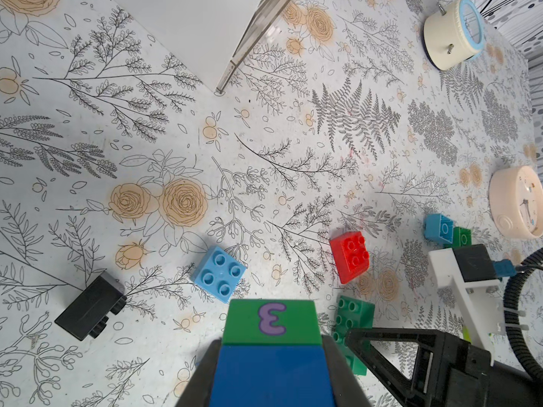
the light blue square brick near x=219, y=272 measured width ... 35 millimeters
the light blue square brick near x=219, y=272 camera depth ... 206 millimeters
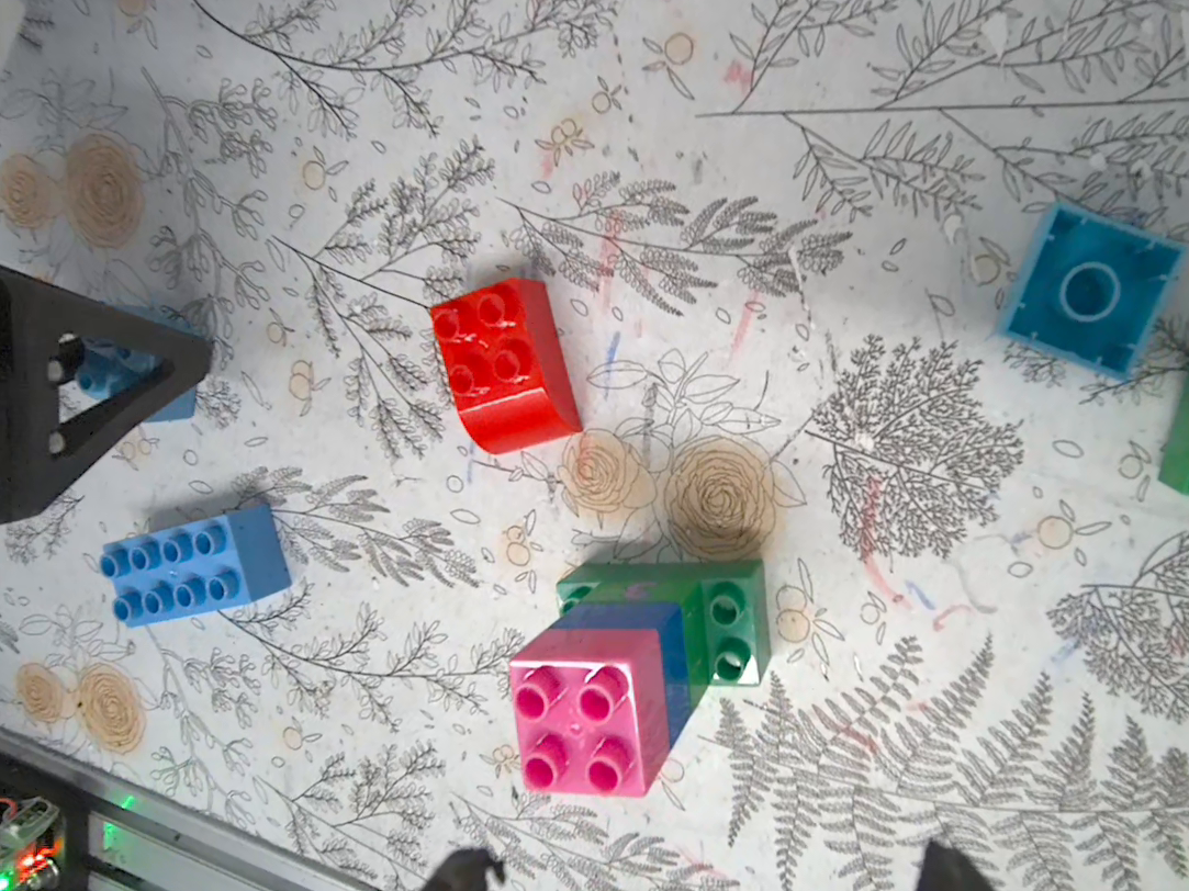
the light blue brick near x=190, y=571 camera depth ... 273 millimeters
